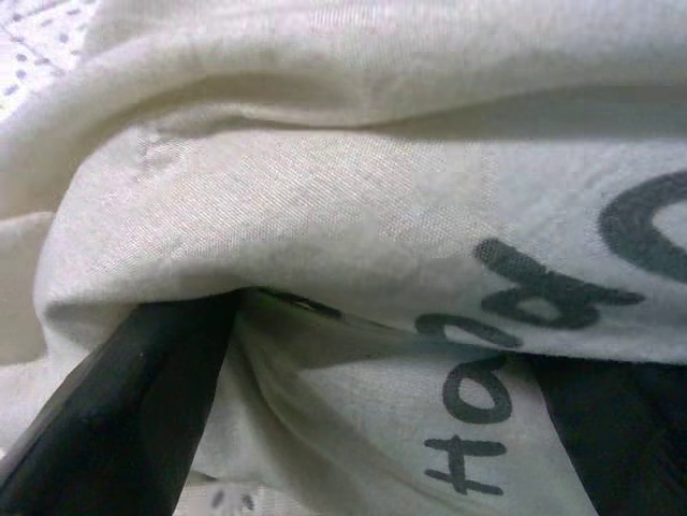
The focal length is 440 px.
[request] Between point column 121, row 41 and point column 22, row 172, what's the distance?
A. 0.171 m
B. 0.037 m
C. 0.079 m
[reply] B
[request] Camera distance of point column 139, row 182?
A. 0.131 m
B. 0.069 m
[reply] B
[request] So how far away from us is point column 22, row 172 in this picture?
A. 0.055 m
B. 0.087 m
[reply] B
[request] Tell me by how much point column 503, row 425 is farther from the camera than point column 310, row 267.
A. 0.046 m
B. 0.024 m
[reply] B
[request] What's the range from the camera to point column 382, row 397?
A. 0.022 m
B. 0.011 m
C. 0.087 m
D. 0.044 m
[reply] C
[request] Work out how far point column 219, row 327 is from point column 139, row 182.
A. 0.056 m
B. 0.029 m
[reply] B
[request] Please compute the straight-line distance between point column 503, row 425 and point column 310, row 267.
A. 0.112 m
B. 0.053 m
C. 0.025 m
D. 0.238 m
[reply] B
